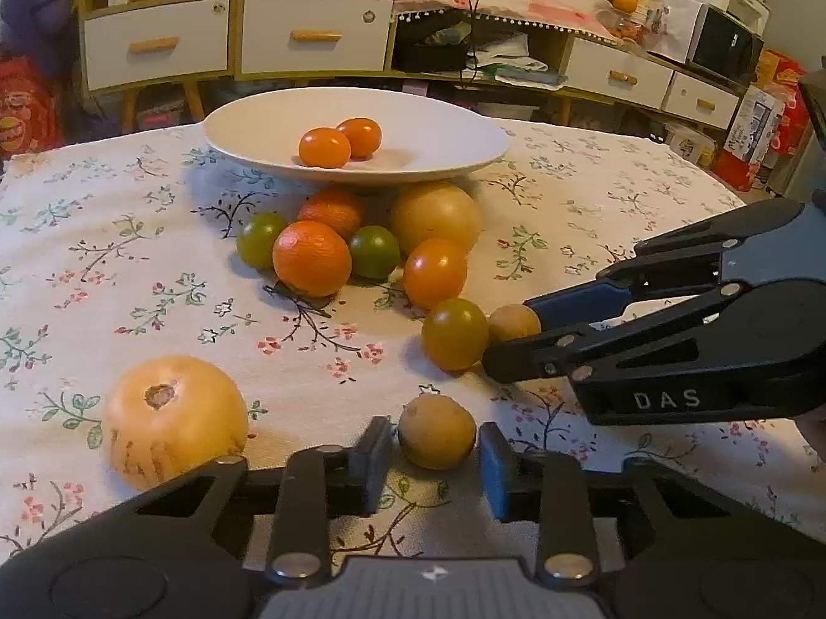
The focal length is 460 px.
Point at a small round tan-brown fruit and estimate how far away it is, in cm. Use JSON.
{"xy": [435, 425], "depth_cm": 14.6}
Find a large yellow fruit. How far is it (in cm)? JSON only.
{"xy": [174, 414], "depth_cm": 11.8}
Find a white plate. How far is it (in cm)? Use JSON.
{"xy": [432, 140], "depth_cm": 33.5}
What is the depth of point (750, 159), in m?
1.50
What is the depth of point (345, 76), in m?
1.01
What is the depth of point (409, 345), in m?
0.20
